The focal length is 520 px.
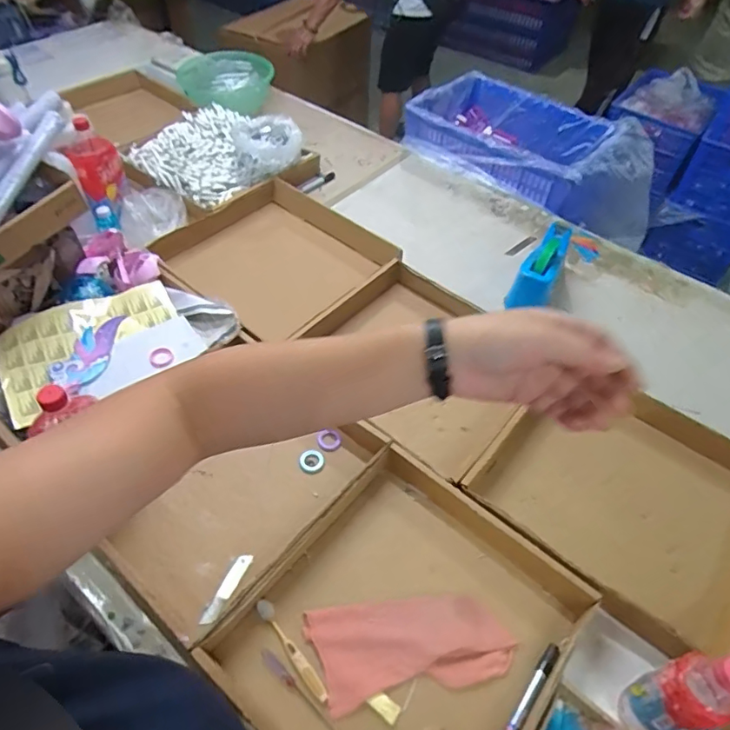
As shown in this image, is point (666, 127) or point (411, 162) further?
point (666, 127)

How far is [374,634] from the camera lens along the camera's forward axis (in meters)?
0.660

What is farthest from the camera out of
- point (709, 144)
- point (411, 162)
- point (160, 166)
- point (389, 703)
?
point (709, 144)

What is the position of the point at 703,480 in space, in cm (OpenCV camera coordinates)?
(53.6, 18.2, 82.6)

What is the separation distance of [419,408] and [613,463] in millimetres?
327

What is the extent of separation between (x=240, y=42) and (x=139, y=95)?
0.715m

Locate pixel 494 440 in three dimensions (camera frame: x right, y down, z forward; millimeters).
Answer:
(198, 115, 801)

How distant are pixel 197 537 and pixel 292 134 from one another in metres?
0.960

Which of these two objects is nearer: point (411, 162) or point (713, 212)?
point (411, 162)

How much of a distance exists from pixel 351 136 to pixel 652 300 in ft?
2.992

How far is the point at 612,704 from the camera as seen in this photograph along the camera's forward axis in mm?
636

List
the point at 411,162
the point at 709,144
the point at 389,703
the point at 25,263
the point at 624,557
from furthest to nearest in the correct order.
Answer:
the point at 709,144
the point at 411,162
the point at 25,263
the point at 624,557
the point at 389,703

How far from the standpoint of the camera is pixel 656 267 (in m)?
1.152

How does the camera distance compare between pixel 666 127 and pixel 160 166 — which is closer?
pixel 160 166

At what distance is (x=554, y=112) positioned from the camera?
1483 mm

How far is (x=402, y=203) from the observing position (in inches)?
50.20

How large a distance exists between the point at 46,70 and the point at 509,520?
2056mm

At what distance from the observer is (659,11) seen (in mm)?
2141

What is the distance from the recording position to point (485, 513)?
727 mm

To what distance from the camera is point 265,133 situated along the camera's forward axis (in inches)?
50.38

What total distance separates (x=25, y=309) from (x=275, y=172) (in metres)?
0.615

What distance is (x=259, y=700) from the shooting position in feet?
2.066

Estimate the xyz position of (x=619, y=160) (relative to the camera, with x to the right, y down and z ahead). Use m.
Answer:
(0.626, -0.504, 1.285)
